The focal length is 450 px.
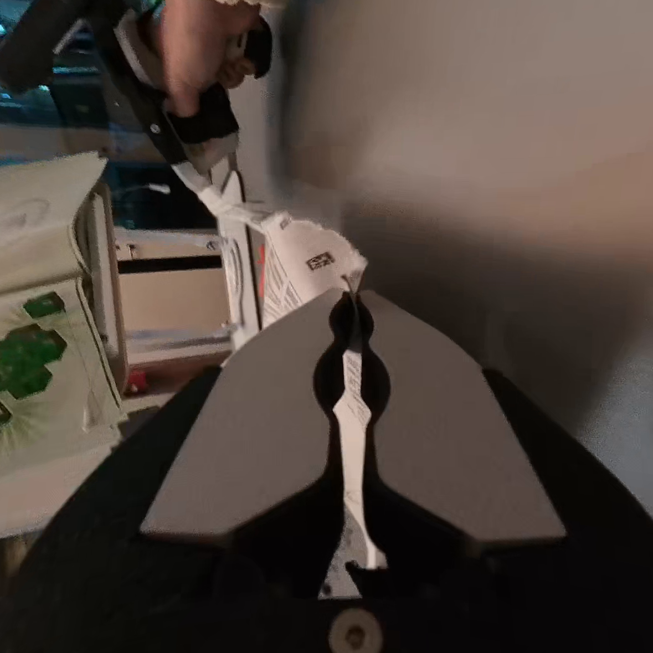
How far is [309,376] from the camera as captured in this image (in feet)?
0.307

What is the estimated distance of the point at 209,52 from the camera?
1.007 feet

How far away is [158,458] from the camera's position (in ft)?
0.251

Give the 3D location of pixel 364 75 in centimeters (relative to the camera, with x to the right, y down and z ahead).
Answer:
(2.2, -13.6, 24.1)

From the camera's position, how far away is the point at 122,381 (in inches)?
19.50

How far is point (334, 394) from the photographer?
0.107m

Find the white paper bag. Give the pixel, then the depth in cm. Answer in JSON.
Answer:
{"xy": [309, 262], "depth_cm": 15.8}

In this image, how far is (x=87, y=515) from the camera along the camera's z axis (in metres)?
0.068

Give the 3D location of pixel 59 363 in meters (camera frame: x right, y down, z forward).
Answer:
(-0.271, 0.038, 0.476)

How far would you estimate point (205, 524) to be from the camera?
66 mm

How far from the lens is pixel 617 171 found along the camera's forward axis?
0.118 metres
